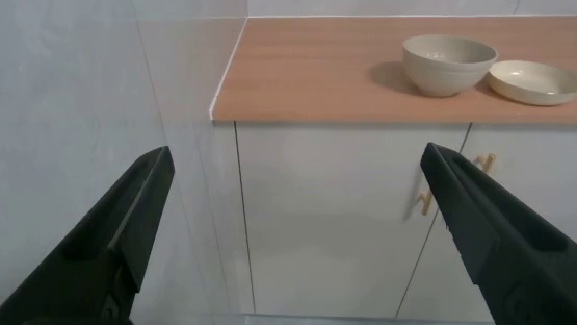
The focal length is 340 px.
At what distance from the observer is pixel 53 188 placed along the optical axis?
7.99 inches

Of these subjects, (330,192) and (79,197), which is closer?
(79,197)

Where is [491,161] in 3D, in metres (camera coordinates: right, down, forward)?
(0.306, 0.000, 0.521)

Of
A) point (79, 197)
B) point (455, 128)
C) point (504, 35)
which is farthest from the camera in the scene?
point (504, 35)

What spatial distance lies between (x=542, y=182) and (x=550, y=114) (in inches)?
4.47

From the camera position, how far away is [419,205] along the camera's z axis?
0.577m

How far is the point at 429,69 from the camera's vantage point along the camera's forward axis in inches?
20.19

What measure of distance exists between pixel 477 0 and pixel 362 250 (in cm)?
68.8

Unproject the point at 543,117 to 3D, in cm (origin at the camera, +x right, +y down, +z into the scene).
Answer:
(36.2, -6.4, 49.4)

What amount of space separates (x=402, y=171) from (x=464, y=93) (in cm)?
16.1

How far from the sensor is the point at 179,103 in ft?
1.298

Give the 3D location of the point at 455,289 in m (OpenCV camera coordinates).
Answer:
(0.353, 0.267, 0.716)

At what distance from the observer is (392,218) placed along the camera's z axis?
0.595 m

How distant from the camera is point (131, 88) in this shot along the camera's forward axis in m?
0.288

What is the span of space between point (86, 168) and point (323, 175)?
36.6 centimetres

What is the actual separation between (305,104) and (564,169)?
40.6 cm

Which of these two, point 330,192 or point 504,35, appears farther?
point 504,35

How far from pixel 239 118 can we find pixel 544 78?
50.0 centimetres

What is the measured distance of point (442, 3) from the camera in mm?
864

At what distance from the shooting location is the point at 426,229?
24.05 inches

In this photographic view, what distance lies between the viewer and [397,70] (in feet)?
2.098

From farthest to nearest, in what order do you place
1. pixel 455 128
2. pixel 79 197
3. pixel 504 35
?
pixel 504 35
pixel 455 128
pixel 79 197

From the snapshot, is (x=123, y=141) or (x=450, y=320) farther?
(x=450, y=320)
